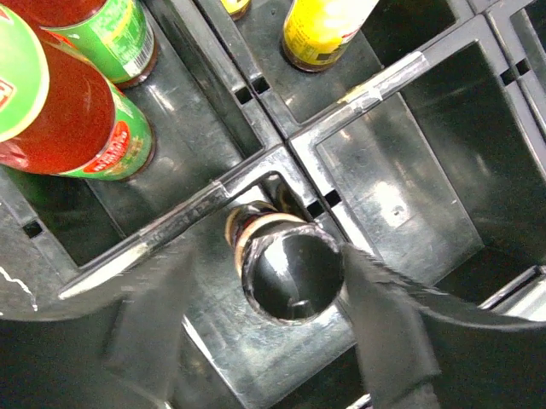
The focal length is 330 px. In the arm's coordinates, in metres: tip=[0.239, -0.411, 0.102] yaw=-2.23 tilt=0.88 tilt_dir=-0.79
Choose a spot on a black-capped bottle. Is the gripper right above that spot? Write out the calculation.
Black-capped bottle: pixel (290, 273)
Going straight down, the gripper lands at: (269, 250)
Offset right in the picture ≈ 0.004 m
Offset up in the picture ≈ -0.005 m
Picture right, in the arm's axes = (cos(yaw), sin(yaw)) = (cos(-2.23), sin(-2.23)) = (-0.612, -0.790)
Picture up, in the arm's axes = (-sin(yaw), cos(yaw)) = (0.790, -0.612)
Move = offset right × picture right + offset up × picture up = 0.004 × (-0.612, -0.790) + (-0.005) × (0.790, -0.612) = (-0.006, 0.000) m
Goal = tip + move = (0.239, -0.411) + (-0.006, 0.000) = (0.233, -0.411) m
Length of the move = √((-0.006)² + 0.000²) = 0.006 m
Lined up (within 0.02 m)? 0.006 < 0.02, so yes
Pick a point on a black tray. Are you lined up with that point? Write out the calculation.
Black tray: pixel (384, 85)
Going straight down, the gripper lands at: (269, 250)
Offset right in the picture ≈ 0.054 m
Offset up in the picture ≈ 0.079 m
Picture right, in the arm's axes = (cos(yaw), sin(yaw)) = (cos(-2.23), sin(-2.23)) = (-0.612, -0.790)
Picture up, in the arm's axes = (-sin(yaw), cos(yaw)) = (0.790, -0.612)
Move = offset right × picture right + offset up × picture up = 0.054 × (-0.612, -0.790) + 0.079 × (0.790, -0.612) = (0.029, -0.091) m
Goal = tip + move = (0.239, -0.411) + (0.029, -0.091) = (0.268, -0.502) m
Length of the move = √(0.029² + (-0.091)²) = 0.096 m
Lined up (within 0.02 m)? 0.096 ≥ 0.02, so no
